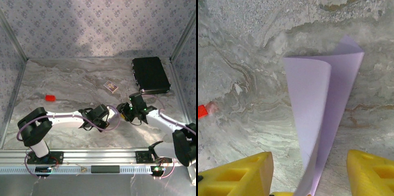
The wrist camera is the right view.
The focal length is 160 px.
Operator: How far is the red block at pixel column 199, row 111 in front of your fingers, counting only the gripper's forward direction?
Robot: roughly 0.298 metres
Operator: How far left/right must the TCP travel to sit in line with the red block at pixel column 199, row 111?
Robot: left 0.292 metres
